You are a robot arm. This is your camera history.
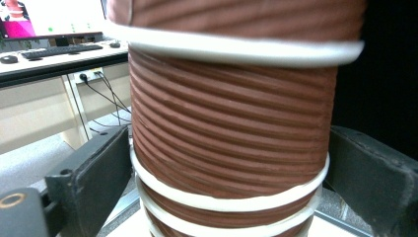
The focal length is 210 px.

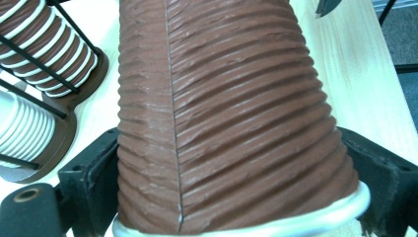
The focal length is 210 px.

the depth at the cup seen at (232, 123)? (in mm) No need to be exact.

54

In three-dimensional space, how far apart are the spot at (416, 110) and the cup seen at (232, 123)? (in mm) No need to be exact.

265

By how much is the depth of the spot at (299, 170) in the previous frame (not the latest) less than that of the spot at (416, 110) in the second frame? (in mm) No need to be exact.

158

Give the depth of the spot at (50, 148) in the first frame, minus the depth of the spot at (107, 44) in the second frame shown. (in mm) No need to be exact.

1375

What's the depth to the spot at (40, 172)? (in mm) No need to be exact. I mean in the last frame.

238

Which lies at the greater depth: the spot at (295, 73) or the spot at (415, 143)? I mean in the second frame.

spot at (415, 143)

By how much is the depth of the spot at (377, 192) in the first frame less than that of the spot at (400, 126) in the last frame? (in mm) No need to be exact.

94

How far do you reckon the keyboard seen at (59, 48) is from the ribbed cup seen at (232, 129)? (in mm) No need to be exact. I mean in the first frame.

1757

